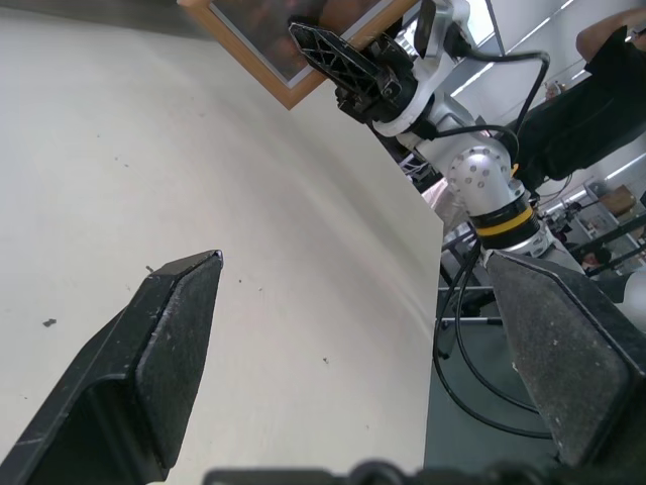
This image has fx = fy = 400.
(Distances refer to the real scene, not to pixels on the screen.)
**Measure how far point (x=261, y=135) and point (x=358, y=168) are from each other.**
about 180 mm

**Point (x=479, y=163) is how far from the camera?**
about 360 mm

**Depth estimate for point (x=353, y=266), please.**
about 362 mm

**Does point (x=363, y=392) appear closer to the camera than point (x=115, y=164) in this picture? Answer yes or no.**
no

